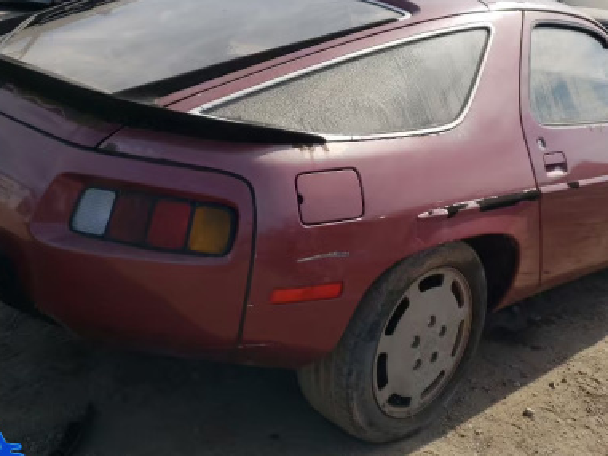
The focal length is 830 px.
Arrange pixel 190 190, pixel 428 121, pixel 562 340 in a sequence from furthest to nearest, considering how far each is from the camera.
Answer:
pixel 562 340 → pixel 428 121 → pixel 190 190

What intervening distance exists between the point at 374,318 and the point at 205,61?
3.23 ft

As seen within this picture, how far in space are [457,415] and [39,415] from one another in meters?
1.47

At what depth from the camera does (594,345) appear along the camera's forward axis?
3.76 metres

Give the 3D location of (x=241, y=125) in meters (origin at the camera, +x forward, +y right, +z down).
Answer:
(2.27, -0.17, -0.28)

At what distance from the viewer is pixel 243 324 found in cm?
237

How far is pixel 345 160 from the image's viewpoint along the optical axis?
244 cm

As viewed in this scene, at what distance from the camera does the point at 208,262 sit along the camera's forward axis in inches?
89.5

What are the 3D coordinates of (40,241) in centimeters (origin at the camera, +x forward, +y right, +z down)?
(233, -72, 4)

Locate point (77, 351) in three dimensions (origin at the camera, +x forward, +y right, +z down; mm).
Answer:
(3259, -859, 467)

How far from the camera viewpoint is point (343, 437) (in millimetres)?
2919

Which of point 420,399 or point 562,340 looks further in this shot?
point 562,340

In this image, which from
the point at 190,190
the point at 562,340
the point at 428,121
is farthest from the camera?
the point at 562,340

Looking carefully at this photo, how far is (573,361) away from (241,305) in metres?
1.87

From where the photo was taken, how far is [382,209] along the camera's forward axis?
2493 mm

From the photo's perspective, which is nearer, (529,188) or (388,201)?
(388,201)

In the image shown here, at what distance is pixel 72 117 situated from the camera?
7.95ft

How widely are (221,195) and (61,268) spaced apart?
1.60 ft

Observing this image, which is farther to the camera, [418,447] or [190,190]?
[418,447]

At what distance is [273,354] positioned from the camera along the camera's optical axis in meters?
2.50

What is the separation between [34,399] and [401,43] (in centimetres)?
175

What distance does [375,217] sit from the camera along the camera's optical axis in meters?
2.48

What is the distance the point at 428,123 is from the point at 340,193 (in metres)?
0.52
